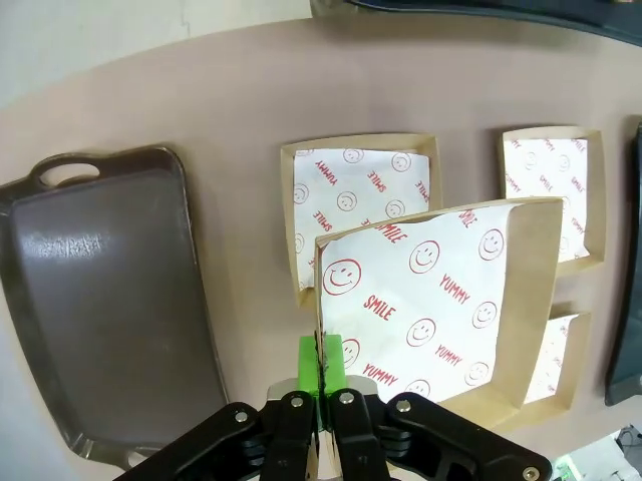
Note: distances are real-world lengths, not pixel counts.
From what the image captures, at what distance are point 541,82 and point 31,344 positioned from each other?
667 mm

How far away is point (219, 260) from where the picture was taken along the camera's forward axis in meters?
0.34

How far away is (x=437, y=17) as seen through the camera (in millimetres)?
284

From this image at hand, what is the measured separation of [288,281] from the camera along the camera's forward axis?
1.112 feet

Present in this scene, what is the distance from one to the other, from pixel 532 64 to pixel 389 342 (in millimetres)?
319

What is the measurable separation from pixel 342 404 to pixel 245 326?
0.860 feet

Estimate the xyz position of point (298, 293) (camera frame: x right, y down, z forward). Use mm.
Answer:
(-20, 44, 330)

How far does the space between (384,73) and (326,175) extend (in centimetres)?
10.8

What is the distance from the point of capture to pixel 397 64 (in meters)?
0.29

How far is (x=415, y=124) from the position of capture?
0.31 metres

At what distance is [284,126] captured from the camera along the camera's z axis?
309 millimetres

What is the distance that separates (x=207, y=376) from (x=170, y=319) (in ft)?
0.24

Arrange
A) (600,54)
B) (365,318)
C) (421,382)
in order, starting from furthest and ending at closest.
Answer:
(600,54) > (421,382) > (365,318)

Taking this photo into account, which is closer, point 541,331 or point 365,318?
point 365,318

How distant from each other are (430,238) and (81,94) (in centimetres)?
36.8

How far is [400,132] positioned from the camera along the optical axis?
1.018ft

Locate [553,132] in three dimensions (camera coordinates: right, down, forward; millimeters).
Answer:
(235, -114, 302)

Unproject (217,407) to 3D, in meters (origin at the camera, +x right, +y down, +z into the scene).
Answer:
(-0.116, 0.182, 0.370)

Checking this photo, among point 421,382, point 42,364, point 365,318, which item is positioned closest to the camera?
point 365,318

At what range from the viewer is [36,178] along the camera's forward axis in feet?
0.99

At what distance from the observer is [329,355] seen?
5.04 inches

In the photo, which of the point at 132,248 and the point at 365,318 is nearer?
the point at 365,318
